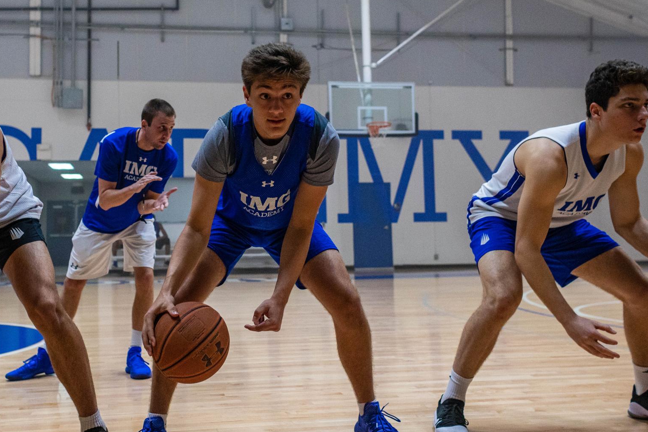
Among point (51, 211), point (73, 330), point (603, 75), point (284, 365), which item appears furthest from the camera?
point (51, 211)

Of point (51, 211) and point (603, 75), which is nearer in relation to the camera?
point (603, 75)

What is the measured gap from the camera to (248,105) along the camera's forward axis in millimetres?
2585

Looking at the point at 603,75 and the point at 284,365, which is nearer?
the point at 603,75

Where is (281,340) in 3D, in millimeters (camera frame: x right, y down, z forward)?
(-364, 1023, 5508)

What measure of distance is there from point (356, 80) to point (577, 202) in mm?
11847

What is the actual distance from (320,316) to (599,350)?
4774 millimetres

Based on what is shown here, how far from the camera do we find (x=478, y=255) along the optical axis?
3.23 metres

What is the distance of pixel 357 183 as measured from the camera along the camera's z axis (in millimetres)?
14331

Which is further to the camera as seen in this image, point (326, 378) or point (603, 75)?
point (326, 378)

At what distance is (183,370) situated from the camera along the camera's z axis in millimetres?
2245

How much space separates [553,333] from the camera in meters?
6.06

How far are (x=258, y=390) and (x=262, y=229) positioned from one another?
53.3 inches

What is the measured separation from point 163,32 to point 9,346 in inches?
382

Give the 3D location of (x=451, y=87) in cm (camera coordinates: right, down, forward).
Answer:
(283, -291, 1514)

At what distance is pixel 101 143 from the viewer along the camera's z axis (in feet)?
13.5

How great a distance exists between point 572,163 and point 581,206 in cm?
28

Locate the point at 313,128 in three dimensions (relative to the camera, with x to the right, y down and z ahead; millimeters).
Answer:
(-43, -347, 2620)

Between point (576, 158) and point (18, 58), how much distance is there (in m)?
12.4

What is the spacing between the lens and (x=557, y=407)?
3.53 metres

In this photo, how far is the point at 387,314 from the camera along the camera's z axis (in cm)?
736

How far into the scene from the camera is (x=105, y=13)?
1307 cm

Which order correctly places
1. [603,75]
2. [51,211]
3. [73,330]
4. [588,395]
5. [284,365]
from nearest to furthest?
1. [73,330]
2. [603,75]
3. [588,395]
4. [284,365]
5. [51,211]
